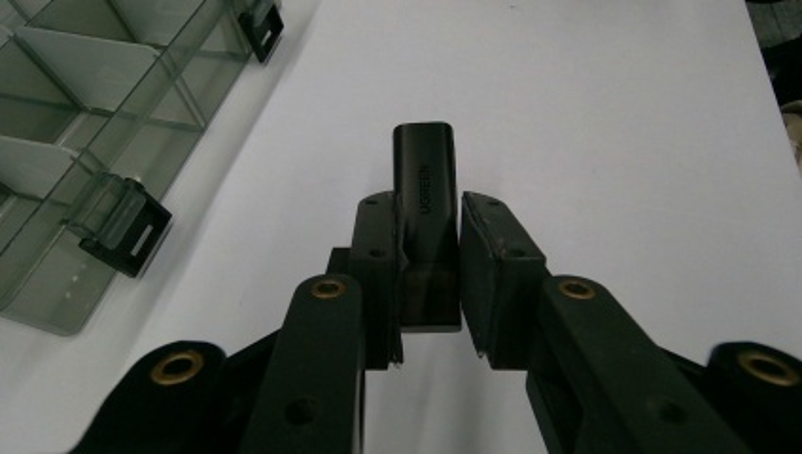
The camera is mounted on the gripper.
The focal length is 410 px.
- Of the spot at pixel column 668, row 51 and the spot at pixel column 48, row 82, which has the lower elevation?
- the spot at pixel column 668, row 51
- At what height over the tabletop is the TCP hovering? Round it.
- 3 centimetres
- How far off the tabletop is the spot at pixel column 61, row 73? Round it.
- 2 centimetres
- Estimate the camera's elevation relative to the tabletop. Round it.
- 14 centimetres
